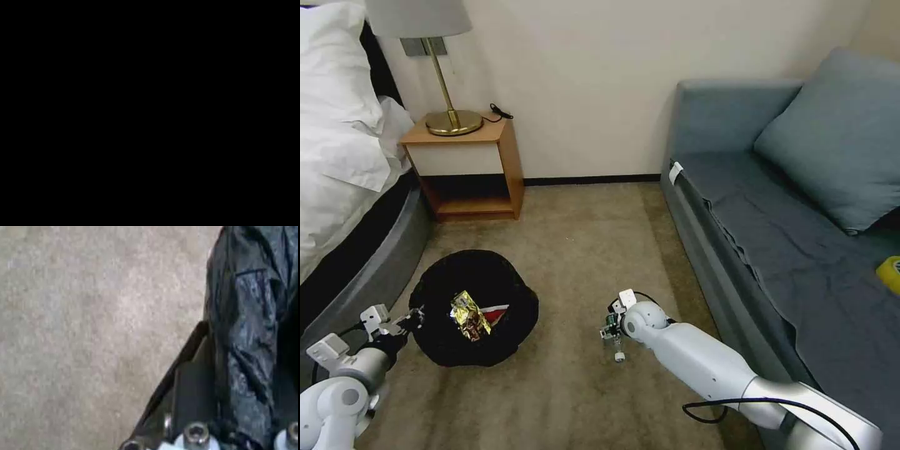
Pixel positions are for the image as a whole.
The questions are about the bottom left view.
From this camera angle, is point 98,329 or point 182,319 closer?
point 98,329

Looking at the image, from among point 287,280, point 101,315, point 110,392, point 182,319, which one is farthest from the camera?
point 182,319

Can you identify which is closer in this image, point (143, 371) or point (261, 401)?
point (261, 401)

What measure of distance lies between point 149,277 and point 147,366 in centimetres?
15.6

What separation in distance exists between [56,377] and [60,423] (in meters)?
0.051

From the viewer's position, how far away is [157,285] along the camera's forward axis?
2.062 feet

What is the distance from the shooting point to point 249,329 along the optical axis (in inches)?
3.97

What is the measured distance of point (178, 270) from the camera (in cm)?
67.9

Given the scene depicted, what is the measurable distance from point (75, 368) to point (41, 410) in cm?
6.8

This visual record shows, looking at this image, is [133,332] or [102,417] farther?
[133,332]

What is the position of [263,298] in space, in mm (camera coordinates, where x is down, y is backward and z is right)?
(-10, -106, 39)

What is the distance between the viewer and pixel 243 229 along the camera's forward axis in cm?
11.8

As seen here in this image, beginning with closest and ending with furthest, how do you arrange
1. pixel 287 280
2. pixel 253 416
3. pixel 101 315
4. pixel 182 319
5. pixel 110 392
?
1. pixel 253 416
2. pixel 287 280
3. pixel 110 392
4. pixel 101 315
5. pixel 182 319

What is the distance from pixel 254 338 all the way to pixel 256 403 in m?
0.017

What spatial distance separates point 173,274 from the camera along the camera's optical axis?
26.21 inches

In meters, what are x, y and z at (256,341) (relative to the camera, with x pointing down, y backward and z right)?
(0.001, -0.100, 0.035)

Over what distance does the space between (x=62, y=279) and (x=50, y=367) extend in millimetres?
124

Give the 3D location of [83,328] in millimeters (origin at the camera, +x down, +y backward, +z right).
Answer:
(-10, -508, -95)

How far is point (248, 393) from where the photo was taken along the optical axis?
93 mm

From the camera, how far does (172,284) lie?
0.648 metres

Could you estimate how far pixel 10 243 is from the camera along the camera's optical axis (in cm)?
52.2

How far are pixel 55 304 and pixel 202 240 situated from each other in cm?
39.8

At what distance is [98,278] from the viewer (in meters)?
0.569
